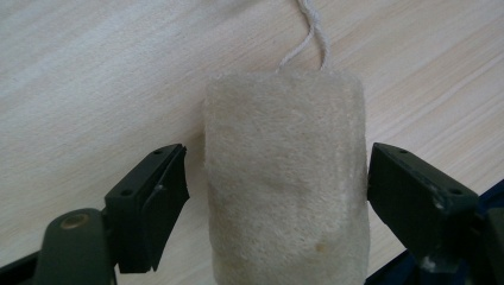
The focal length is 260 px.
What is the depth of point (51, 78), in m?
0.10
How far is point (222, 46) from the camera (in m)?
0.12
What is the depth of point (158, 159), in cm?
8.3
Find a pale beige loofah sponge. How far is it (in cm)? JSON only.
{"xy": [285, 178], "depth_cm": 8.0}
